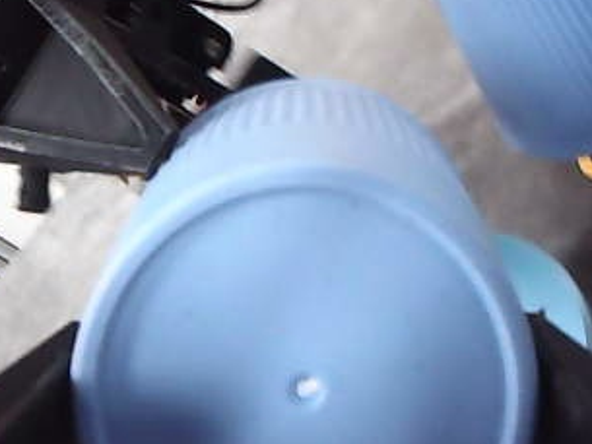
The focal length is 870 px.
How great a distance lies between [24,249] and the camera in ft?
2.731

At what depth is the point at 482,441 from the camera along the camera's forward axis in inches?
4.21

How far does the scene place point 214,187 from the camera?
0.336ft

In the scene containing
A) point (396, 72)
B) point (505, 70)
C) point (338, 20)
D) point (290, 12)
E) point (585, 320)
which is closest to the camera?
point (585, 320)

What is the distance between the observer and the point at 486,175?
41.3 cm

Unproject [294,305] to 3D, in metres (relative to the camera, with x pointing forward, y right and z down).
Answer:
(0.105, 0.000, 0.010)

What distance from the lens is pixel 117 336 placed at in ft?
0.348

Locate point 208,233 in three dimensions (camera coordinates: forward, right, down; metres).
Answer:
(0.104, -0.010, 0.001)

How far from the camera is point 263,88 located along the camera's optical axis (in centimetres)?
14.1

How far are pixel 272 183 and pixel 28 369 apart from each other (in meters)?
0.037

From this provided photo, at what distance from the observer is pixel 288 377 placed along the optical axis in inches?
4.21

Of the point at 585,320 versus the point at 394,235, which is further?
the point at 585,320

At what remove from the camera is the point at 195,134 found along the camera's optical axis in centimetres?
13.4

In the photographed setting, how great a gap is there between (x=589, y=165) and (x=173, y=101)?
0.653 ft

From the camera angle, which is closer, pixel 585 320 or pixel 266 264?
pixel 266 264

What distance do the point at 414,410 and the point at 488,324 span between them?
14 millimetres

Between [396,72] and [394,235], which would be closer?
[394,235]

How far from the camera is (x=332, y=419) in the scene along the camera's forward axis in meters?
0.108

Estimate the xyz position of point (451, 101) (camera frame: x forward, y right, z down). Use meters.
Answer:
(0.467, 0.084, -0.065)

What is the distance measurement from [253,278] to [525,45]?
0.210m

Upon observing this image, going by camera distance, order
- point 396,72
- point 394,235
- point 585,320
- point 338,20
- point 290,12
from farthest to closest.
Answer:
1. point 290,12
2. point 338,20
3. point 396,72
4. point 585,320
5. point 394,235

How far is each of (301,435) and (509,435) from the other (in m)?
0.025

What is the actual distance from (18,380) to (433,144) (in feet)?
0.227
